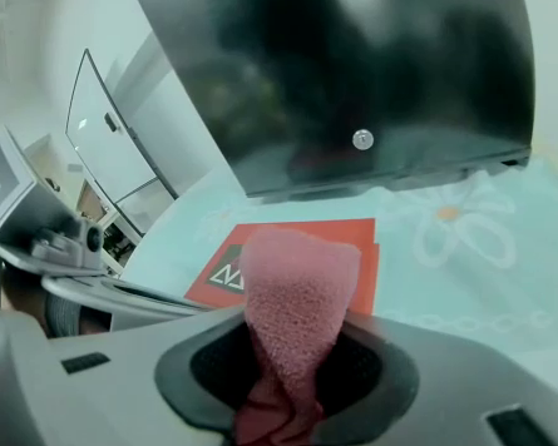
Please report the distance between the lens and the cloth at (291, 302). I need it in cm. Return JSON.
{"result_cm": 6.8}
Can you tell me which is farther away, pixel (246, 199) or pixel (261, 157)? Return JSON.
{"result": "pixel (246, 199)"}
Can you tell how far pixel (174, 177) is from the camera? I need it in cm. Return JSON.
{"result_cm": 137.7}
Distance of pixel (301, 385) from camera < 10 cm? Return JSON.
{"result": true}
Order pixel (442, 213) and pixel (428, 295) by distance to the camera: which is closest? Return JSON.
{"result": "pixel (428, 295)"}
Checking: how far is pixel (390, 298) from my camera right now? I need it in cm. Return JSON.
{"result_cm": 12.6}
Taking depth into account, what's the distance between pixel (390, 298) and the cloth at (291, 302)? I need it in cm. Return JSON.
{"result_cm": 10.2}
